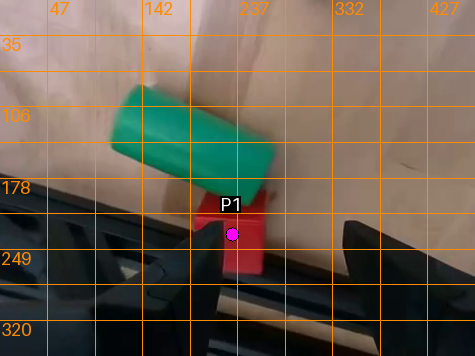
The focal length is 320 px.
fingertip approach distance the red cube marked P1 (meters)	0.023
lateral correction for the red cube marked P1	left
